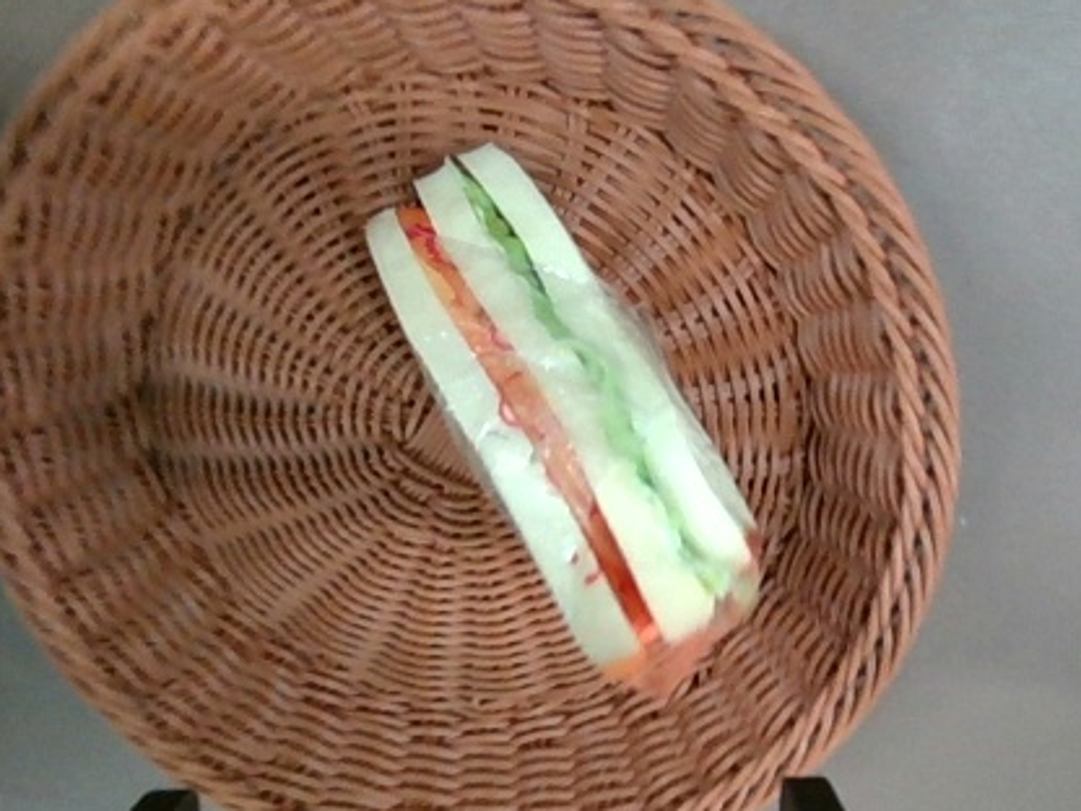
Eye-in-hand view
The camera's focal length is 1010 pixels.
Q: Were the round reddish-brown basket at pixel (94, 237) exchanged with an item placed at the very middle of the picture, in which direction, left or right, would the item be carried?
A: left
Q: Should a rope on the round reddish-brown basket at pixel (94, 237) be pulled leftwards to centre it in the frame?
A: no
